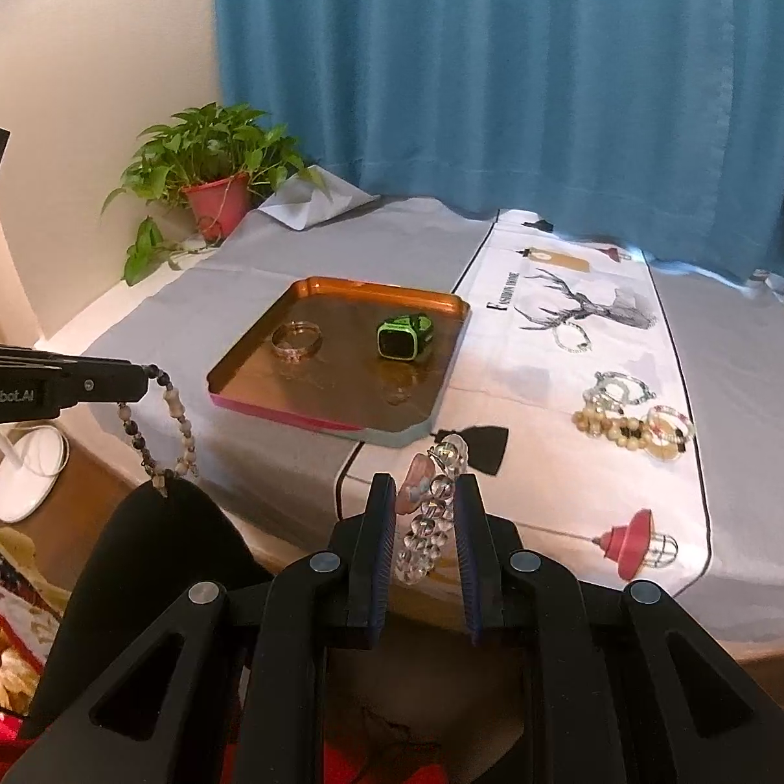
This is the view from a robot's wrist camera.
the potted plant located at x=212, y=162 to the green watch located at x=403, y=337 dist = 0.588 m
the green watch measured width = 0.059 m
